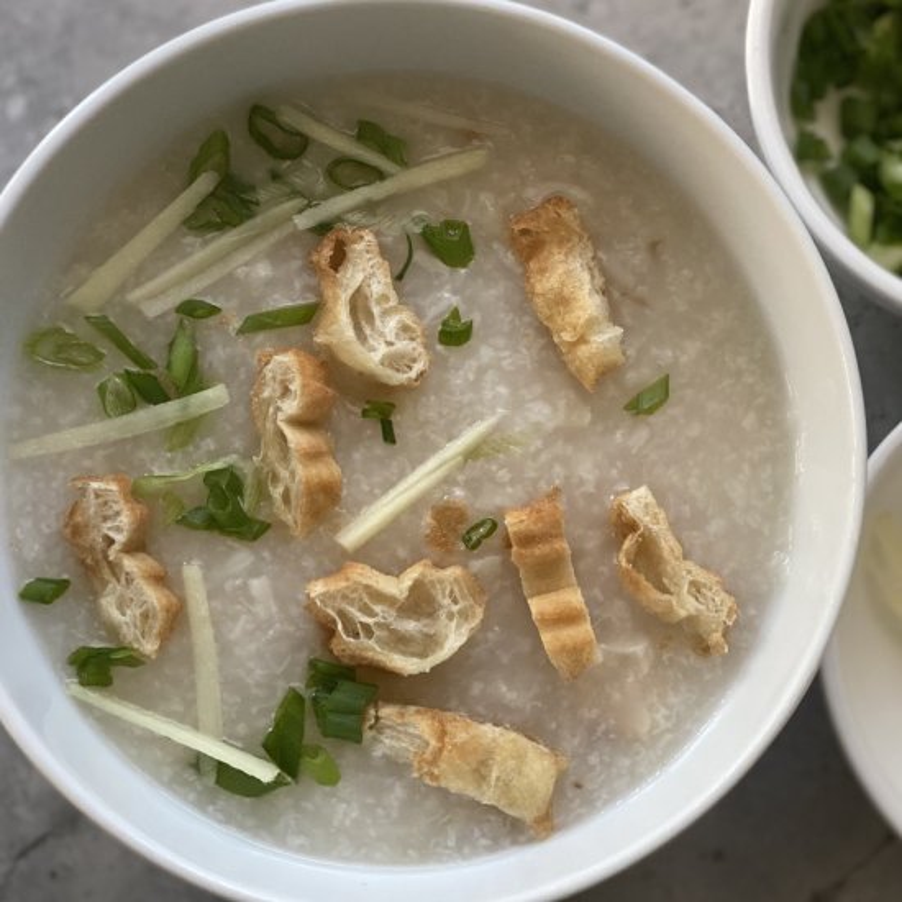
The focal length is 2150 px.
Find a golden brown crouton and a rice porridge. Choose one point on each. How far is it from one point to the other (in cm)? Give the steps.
Golden brown crouton: pixel (473, 760), depth ≈ 40.2 cm
Rice porridge: pixel (458, 391), depth ≈ 41.7 cm
Gap in the image plane ≈ 7.0 cm
Depth gap = 41.7 - 40.2 = 1.5 cm
Distance = √(gap in the image plane² + depth gap²) = √(7.0² + 1.5²) = 7.2 cm
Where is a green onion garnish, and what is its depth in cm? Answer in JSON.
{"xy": [223, 509], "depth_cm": 40.9}
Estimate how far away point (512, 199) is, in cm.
42.3
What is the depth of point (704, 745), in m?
0.42
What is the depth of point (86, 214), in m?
0.42
